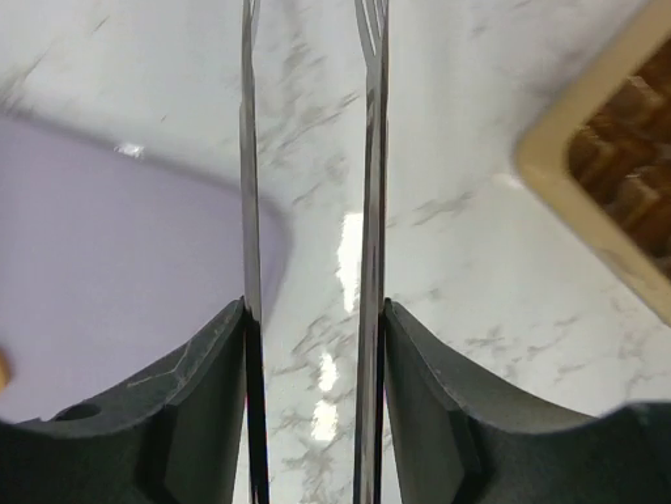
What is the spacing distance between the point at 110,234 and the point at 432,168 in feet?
0.65

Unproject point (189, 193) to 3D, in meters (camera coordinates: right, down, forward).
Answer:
(-0.088, -0.035, 0.303)

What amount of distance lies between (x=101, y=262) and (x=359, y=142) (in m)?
0.17

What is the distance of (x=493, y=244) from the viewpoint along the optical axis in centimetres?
32.6

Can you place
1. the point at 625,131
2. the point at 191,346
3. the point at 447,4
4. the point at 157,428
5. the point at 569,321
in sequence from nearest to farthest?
the point at 157,428
the point at 191,346
the point at 625,131
the point at 447,4
the point at 569,321

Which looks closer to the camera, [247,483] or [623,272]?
[623,272]

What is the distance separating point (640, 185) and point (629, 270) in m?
0.06

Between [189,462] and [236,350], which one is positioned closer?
[189,462]

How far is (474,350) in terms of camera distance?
13.36 inches

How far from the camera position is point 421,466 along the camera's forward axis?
0.307 feet

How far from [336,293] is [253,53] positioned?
0.15m

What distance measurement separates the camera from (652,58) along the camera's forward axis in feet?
0.86

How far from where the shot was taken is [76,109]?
0.956 feet

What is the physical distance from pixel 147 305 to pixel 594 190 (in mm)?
268

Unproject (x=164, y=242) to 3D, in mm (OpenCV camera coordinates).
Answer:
(-104, -6, 307)

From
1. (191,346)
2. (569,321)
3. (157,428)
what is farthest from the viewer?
(569,321)

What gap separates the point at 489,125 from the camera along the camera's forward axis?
1.020 ft

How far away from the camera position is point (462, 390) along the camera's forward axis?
0.09 meters

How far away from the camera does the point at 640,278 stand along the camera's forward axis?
305 mm

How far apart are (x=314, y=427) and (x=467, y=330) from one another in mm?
120

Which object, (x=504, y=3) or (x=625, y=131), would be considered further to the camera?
(x=504, y=3)

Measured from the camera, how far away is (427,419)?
0.09m

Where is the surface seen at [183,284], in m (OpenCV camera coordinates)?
(-0.094, 0.020, 0.313)
